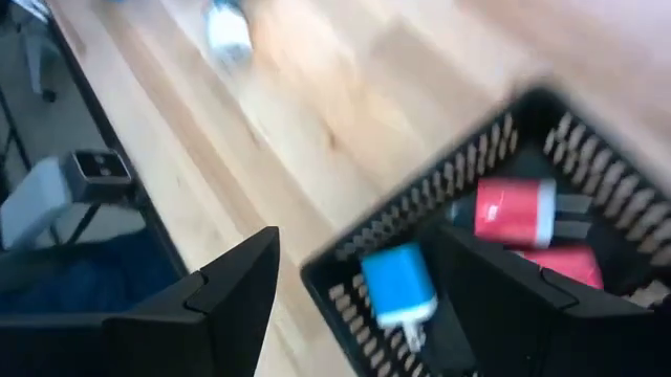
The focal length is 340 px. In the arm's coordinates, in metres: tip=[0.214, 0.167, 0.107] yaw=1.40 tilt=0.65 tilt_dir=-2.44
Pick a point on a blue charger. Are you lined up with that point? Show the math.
Blue charger: pixel (402, 292)
Spot straight below the gripper: (449, 223)
Error right in the image ≈ -0.018 m
Error up in the image ≈ -0.037 m
Image right, in the arm's axes = (cos(yaw), sin(yaw)) = (cos(1.40), sin(1.40)) = (0.170, 0.985)
Image up, in the arm's axes = (-sin(yaw), cos(yaw)) = (-0.985, 0.170)
Move = error right × image right + error up × image up = -0.018 × (0.170, 0.985) + (-0.037) × (-0.985, 0.170) = (0.033, -0.024) m
New position = tip + move = (0.214, 0.167) + (0.033, -0.024) = (0.247, 0.143) m
Length of the move = √(0.033² + (-0.024)²) = 0.041 m
Lined up (within 0.02 m)? 0.041 ≥ 0.02, so no
